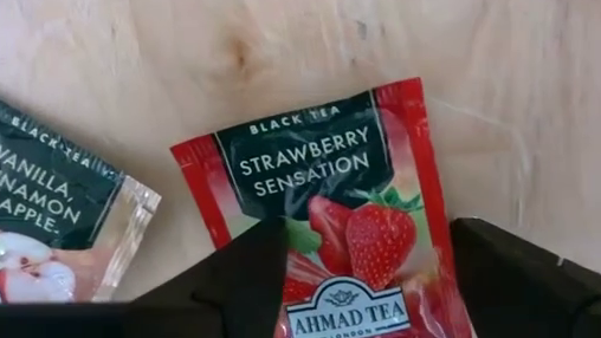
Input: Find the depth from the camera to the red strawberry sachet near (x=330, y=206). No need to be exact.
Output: 0.09 m.
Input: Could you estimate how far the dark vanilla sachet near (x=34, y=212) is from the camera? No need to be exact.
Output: 0.10 m.
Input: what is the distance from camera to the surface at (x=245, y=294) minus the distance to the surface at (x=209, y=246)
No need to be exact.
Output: -0.03 m.
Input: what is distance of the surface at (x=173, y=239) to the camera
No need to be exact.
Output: 0.10 m.
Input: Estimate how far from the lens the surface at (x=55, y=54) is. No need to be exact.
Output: 0.09 m.
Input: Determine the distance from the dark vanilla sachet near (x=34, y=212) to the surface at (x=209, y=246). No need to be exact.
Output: 0.04 m.
